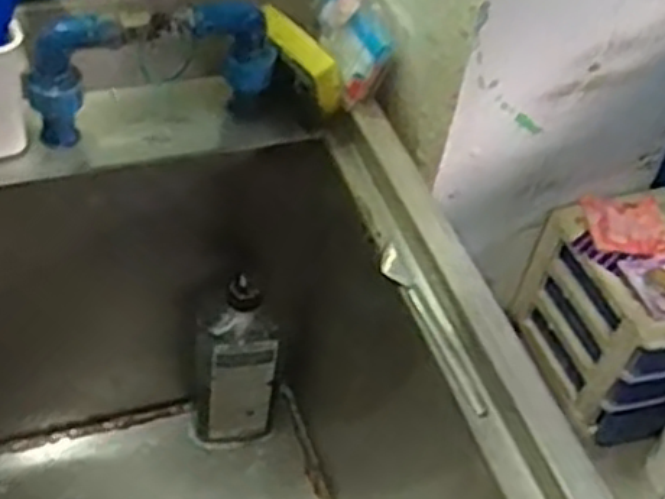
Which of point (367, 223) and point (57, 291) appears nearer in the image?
point (367, 223)

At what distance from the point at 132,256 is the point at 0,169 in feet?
0.66

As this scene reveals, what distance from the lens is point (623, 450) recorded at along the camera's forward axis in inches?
35.23

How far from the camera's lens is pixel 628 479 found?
0.89 m

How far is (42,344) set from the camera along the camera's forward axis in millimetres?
966

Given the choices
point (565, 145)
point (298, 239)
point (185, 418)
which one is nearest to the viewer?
point (565, 145)

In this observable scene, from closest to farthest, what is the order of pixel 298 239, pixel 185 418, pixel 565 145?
1. pixel 565 145
2. pixel 298 239
3. pixel 185 418

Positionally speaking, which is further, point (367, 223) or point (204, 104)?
point (204, 104)

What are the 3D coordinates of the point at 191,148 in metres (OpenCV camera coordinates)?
(-0.123, -0.089, 0.808)

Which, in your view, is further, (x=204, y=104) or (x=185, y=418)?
(x=185, y=418)

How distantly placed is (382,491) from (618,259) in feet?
1.28

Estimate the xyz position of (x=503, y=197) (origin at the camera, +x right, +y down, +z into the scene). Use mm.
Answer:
(157, -48, 858)

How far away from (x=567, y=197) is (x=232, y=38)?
35.6cm

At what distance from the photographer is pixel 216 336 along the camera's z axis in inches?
35.76

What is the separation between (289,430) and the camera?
3.532ft

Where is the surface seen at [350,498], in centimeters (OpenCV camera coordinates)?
(2.0, 28.4, 106.6)

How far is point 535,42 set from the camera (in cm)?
72.4

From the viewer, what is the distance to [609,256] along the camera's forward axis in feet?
2.79

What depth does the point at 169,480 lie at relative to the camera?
3.348 feet

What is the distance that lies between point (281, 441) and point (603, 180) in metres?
0.46

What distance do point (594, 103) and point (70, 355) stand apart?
0.59 metres

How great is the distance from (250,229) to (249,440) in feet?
0.90

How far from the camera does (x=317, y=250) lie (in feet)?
3.10
